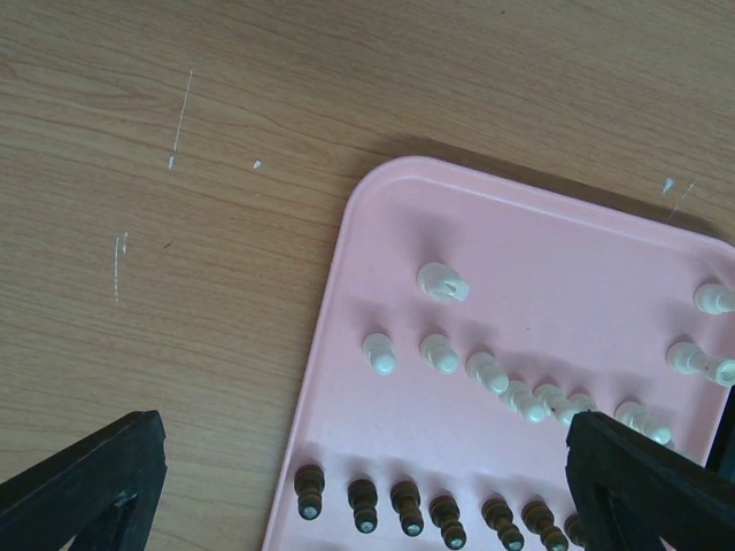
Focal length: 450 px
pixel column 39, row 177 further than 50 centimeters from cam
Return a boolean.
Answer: False
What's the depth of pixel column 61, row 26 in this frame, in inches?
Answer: Approx. 7.9 inches.
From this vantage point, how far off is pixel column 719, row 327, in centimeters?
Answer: Approx. 24.2 centimeters.
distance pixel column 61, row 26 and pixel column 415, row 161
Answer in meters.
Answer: Approx. 0.171 meters.
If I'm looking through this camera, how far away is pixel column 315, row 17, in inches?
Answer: Approx. 8.3 inches.
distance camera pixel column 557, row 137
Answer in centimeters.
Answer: Approx. 22.7 centimeters.
